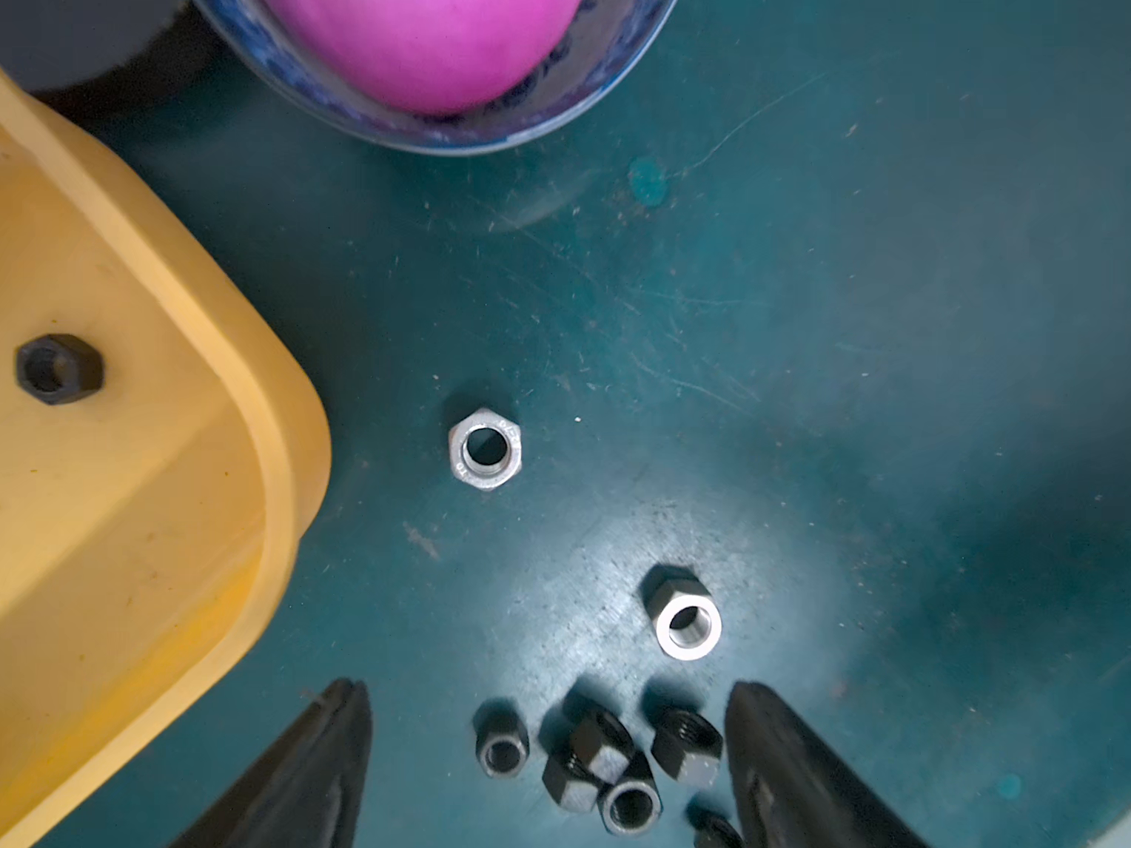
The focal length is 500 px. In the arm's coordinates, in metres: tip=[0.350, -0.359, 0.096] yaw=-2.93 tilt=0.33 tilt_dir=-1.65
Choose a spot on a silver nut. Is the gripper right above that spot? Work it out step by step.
Silver nut: pixel (475, 473)
Going straight down, the gripper lands at: (525, 544)
Gap right in the image ≈ -0.017 m
Gap up in the image ≈ 0.027 m
Image right, in the arm's axes = (cos(yaw), sin(yaw)) = (cos(-2.93), sin(-2.93)) = (-0.978, -0.210)
Image up, in the arm's axes = (-sin(yaw), cos(yaw)) = (0.210, -0.978)
Move = gap right × image right + gap up × image up = -0.017 × (-0.978, -0.210) + 0.027 × (0.210, -0.978) = (0.022, -0.023) m
Goal = tip + move = (0.350, -0.359) + (0.022, -0.023) = (0.372, -0.382) m
Distance to move = √(0.022² + (-0.023)²) = 0.032 m
Lined up (within 0.02 m)? 0.032 ≥ 0.02, so no
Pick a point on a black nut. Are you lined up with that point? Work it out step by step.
Black nut: pixel (55, 362)
Going straight down, the gripper lands at: (525, 544)
Gap right in the image ≈ -0.140 m
Gap up in the image ≈ 0.061 m
Image right, in the arm's axes = (cos(yaw), sin(yaw)) = (cos(-2.93), sin(-2.93)) = (-0.978, -0.210)
Image up, in the arm's axes = (-sin(yaw), cos(yaw)) = (0.210, -0.978)
Move = gap right × image right + gap up × image up = -0.140 × (-0.978, -0.210) + 0.061 × (0.210, -0.978) = (0.150, -0.030) m
Goal = tip + move = (0.350, -0.359) + (0.150, -0.030) = (0.500, -0.389) m
Distance to move = √(0.150² + (-0.030)²) = 0.153 m
Lined up (within 0.02 m)? 0.153 ≥ 0.02, so no
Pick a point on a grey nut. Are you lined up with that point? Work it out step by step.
Grey nut: pixel (603, 744)
Going straight down, the gripper lands at: (525, 544)
Gap right in the image ≈ 0.025 m
Gap up in the image ≈ -0.063 m
Image right, in the arm's axes = (cos(yaw), sin(yaw)) = (cos(-2.93), sin(-2.93)) = (-0.978, -0.210)
Image up, in the arm's axes = (-sin(yaw), cos(yaw)) = (0.210, -0.978)
Move = gap right × image right + gap up × image up = 0.025 × (-0.978, -0.210) + (-0.063) × (0.210, -0.978) = (-0.038, 0.056) m
Goal = tip + move = (0.350, -0.359) + (-0.038, 0.056) = (0.312, -0.303) m
Distance to move = √((-0.038)² + 0.056²) = 0.068 m
Lined up (within 0.02 m)? 0.068 ≥ 0.02, so no
